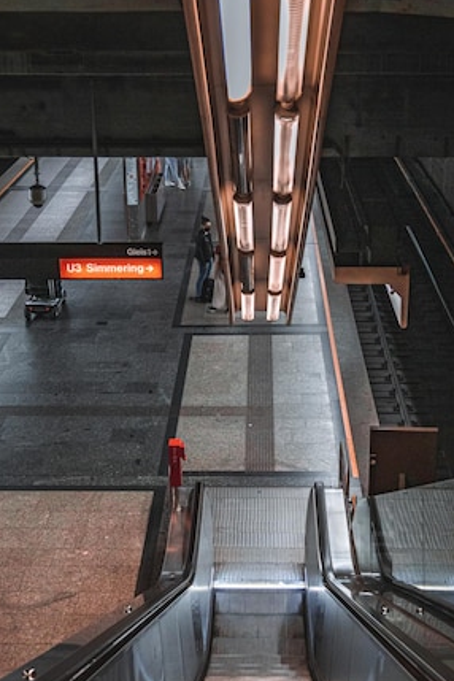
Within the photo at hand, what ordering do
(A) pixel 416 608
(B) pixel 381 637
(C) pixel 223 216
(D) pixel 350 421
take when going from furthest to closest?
1. (D) pixel 350 421
2. (C) pixel 223 216
3. (A) pixel 416 608
4. (B) pixel 381 637

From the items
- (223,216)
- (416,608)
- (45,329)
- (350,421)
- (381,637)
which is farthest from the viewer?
(45,329)

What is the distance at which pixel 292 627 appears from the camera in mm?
8127

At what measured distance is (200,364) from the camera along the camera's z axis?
1273 cm

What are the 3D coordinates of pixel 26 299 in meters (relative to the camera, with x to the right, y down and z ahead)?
(-3.02, -0.62, 14.88)

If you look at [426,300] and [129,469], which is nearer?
[129,469]

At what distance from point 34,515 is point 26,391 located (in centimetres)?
288

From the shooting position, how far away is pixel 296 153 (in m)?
4.91

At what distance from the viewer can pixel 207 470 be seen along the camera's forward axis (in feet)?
33.7

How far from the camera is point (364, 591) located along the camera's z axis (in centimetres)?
571

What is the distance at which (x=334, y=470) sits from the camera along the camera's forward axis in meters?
10.2

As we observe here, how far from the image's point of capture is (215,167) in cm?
505

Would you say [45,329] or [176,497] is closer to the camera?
[176,497]

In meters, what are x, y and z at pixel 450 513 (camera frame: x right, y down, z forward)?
(1.32, 1.02, 5.76)

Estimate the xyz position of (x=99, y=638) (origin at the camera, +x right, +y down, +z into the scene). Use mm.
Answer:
(-440, 1028, 3385)

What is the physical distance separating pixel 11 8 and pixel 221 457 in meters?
5.57

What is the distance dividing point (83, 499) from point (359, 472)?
2.88 m

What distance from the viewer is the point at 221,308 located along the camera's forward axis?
14.6 meters

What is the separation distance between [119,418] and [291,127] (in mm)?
7308

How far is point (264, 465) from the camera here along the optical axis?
406 inches

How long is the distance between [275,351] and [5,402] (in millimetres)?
3625

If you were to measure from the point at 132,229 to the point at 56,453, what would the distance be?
6.87 meters

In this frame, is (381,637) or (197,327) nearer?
(381,637)
